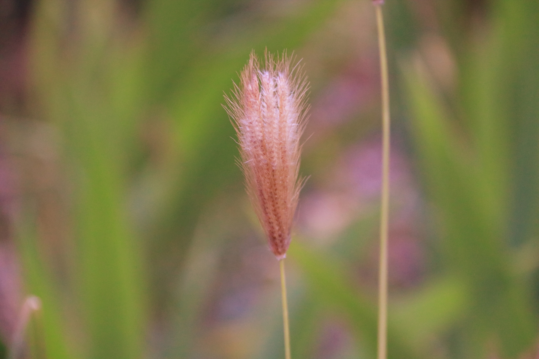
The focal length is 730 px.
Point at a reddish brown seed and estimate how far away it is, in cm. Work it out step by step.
Location: (270, 140)
Edges: (267, 53), (278, 258)
Size in pixels = √((278 − 267)² + (258 − 53)²) = 205 px
Physical size ≈ 6.9 cm
Distance from the camera = focal length × physical size / size in pixels = 730 × 6.9 / 205 = 24.6 cm
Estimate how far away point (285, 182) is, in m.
0.248
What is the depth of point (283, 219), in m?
0.245
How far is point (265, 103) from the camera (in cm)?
24.6
